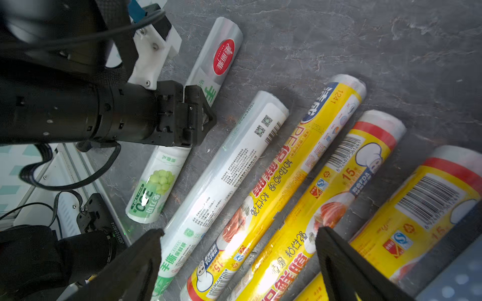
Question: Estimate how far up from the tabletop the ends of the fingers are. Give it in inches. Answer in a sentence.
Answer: The tool tip's height over the tabletop is 5.3 in.

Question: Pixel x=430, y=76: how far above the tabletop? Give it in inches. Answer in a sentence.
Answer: Measured up from the tabletop, pixel x=430, y=76 is at 0.0 in.

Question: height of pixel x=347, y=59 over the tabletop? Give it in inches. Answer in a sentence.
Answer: Measured up from the tabletop, pixel x=347, y=59 is at 0.0 in.

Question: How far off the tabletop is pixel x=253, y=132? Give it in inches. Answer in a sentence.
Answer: Pixel x=253, y=132 is 1.8 in above the tabletop.

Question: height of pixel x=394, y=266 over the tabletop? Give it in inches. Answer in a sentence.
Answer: Relative to the tabletop, the height of pixel x=394, y=266 is 1.5 in.

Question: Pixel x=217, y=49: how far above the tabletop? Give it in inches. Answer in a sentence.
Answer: Relative to the tabletop, the height of pixel x=217, y=49 is 1.5 in.

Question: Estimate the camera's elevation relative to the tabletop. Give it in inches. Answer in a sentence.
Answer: The camera is 9.1 in above the tabletop.

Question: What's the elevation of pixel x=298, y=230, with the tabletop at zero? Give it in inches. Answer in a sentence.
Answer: Pixel x=298, y=230 is 1.4 in above the tabletop.

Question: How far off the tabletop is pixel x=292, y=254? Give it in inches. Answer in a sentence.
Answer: Pixel x=292, y=254 is 1.4 in above the tabletop.

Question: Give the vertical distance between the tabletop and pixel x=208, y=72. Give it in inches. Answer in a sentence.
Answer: Relative to the tabletop, the height of pixel x=208, y=72 is 1.4 in.

